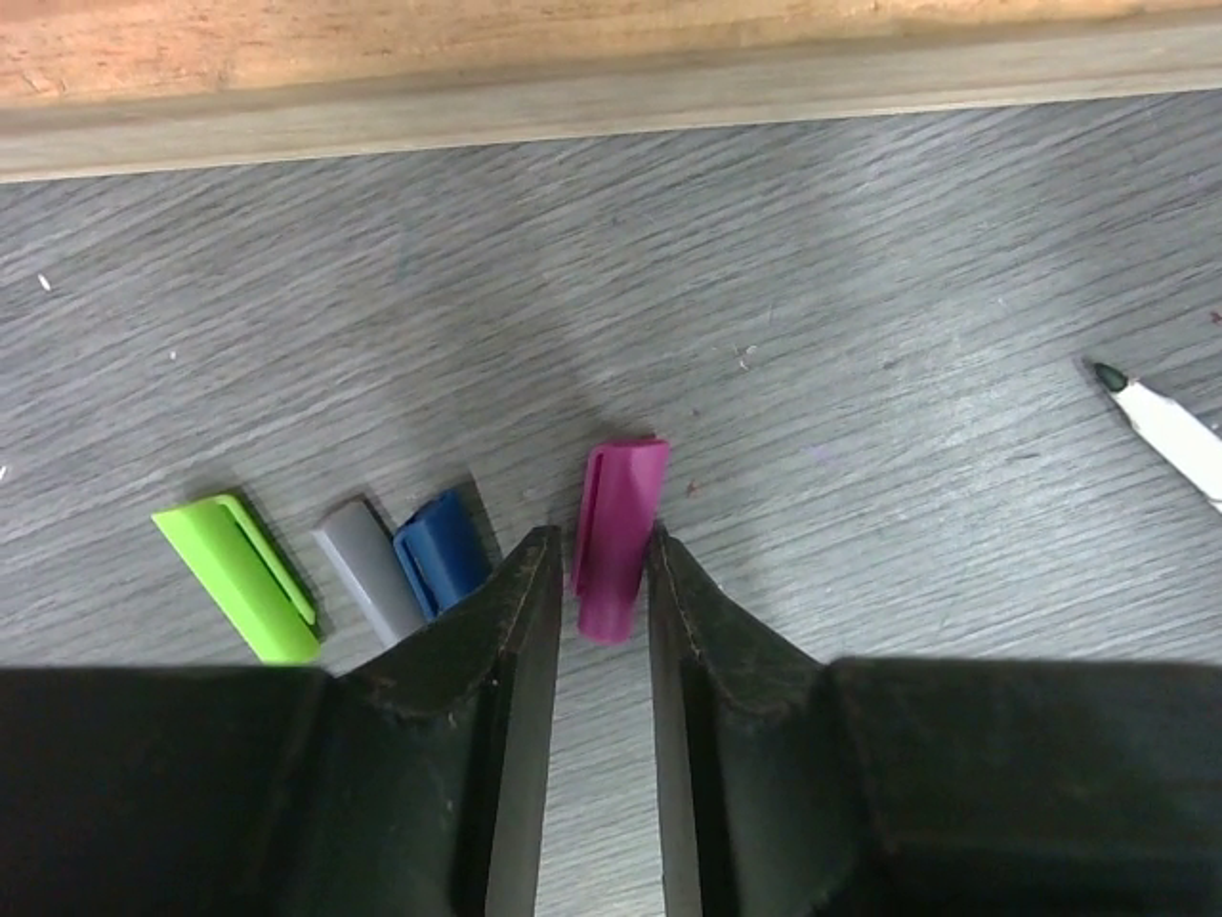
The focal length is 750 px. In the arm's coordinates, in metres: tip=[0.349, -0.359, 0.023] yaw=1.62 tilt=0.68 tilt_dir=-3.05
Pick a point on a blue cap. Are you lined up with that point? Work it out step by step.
Blue cap: at (443, 551)
Where the gripper would land if it went straight down: (600, 546)
Gap right in the image: about -0.029 m
Gap up in the image: about 0.000 m
Image right, in the arm's axes = (cos(yaw), sin(yaw)) = (cos(1.62), sin(1.62)) = (-0.049, 0.999)
Image up, in the arm's axes = (-sin(yaw), cos(yaw)) = (-0.999, -0.049)
Move = gap right * image right + gap up * image up = -0.029 * (-0.049, 0.999) + 0.000 * (-0.999, -0.049) = (0.001, -0.029) m
Goal = tip + move = (0.349, -0.359) + (0.001, -0.029) = (0.350, -0.388) m
Distance to move = sqrt(0.001^2 + (-0.029)^2) = 0.029 m
Lined up (within 0.02 m)? 0.029 >= 0.02, so no
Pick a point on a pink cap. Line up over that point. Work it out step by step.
Pink cap: at (621, 526)
Where the gripper would land if it went straight down: (600, 546)
Gap right in the image: about 0.004 m
Gap up in the image: about 0.007 m
Image right, in the arm's axes = (cos(yaw), sin(yaw)) = (cos(1.62), sin(1.62)) = (-0.049, 0.999)
Image up, in the arm's axes = (-sin(yaw), cos(yaw)) = (-0.999, -0.049)
Move = gap right * image right + gap up * image up = 0.004 * (-0.049, 0.999) + 0.007 * (-0.999, -0.049) = (-0.007, 0.004) m
Goal = tip + move = (0.349, -0.359) + (-0.007, 0.004) = (0.342, -0.355) m
Distance to move = sqrt((-0.007)^2 + 0.004^2) = 0.008 m
Already lined up (within 0.02 m)? 0.008 < 0.02, so yes
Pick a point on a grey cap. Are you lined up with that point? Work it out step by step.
Grey cap: at (365, 570)
Where the gripper would land if it went straight down: (600, 546)
Gap right in the image: about -0.045 m
Gap up in the image: about -0.004 m
Image right, in the arm's axes = (cos(yaw), sin(yaw)) = (cos(1.62), sin(1.62)) = (-0.049, 0.999)
Image up, in the arm's axes = (-sin(yaw), cos(yaw)) = (-0.999, -0.049)
Move = gap right * image right + gap up * image up = -0.045 * (-0.049, 0.999) + (-0.004) * (-0.999, -0.049) = (0.006, -0.045) m
Goal = tip + move = (0.349, -0.359) + (0.006, -0.045) = (0.355, -0.404) m
Distance to move = sqrt(0.006^2 + (-0.045)^2) = 0.045 m
Lined up (within 0.02 m)? 0.045 >= 0.02, so no
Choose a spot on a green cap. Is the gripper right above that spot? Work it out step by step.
Green cap: at (239, 579)
Where the gripper would land if it went straight down: (600, 546)
Gap right in the image: about -0.071 m
Gap up in the image: about -0.006 m
Image right, in the arm's axes = (cos(yaw), sin(yaw)) = (cos(1.62), sin(1.62)) = (-0.049, 0.999)
Image up, in the arm's axes = (-sin(yaw), cos(yaw)) = (-0.999, -0.049)
Move = gap right * image right + gap up * image up = -0.071 * (-0.049, 0.999) + (-0.006) * (-0.999, -0.049) = (0.009, -0.071) m
Goal = tip + move = (0.349, -0.359) + (0.009, -0.071) = (0.358, -0.430) m
Distance to move = sqrt(0.009^2 + (-0.071)^2) = 0.072 m
Lined up (within 0.02 m)? 0.072 >= 0.02, so no
